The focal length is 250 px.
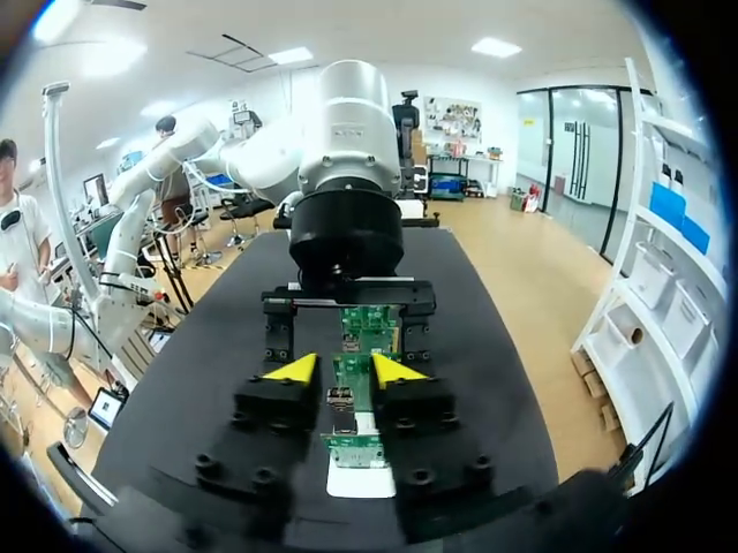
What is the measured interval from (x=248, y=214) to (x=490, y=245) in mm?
2438

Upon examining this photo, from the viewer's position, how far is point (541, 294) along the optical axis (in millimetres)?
1506

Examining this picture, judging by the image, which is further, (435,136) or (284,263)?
(435,136)

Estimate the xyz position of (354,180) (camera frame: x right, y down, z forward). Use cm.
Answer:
(0.1, -6.9, 18.1)

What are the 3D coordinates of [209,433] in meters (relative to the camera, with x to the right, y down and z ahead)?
(-0.205, 0.235, 0.240)

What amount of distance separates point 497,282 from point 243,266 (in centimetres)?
180.5

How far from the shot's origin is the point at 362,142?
18.0 cm

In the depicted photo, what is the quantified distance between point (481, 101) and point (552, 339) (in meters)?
4.01

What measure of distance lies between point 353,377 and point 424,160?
3.60 m

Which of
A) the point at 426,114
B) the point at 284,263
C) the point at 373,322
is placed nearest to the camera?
the point at 373,322

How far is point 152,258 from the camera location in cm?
258.2

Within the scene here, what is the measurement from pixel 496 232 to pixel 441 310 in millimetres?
2591

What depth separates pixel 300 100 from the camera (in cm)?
336.0

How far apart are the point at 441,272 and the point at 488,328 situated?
0.681ft

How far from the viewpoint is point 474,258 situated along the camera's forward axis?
2033 mm

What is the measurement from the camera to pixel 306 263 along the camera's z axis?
146 mm

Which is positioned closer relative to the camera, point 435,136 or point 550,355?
point 550,355

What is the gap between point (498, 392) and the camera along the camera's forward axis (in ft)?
0.91

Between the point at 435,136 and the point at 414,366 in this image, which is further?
the point at 435,136

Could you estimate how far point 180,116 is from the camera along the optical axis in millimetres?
3368

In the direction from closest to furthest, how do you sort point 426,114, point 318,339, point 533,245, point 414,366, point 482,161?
point 414,366, point 318,339, point 533,245, point 426,114, point 482,161

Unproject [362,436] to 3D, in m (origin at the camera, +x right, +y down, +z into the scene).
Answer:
(0.006, 0.113, 0.135)

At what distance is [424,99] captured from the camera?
10.501 feet
